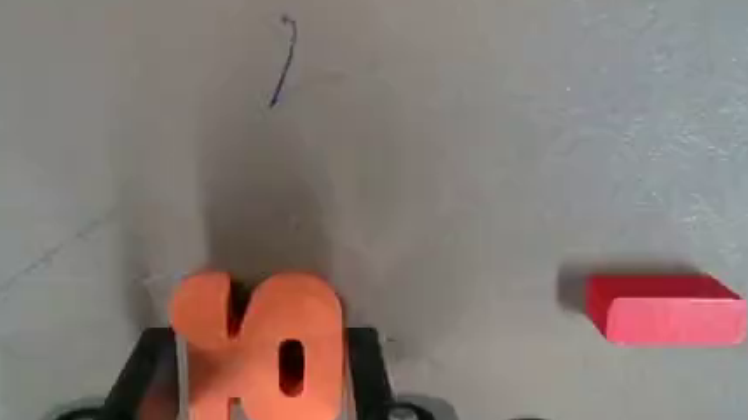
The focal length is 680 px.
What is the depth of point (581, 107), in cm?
15.4
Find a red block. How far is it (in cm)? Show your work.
Location: (635, 309)
Edges: (666, 276), (666, 344)
Apparent size = 344 − 276 = 68 px
Real size ≈ 1.6 cm
Depth = focal length × real size ÷ apparent size = 680 × 1.6 ÷ 68 = 16.0 cm
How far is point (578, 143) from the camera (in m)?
0.156
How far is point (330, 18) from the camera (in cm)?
15.1
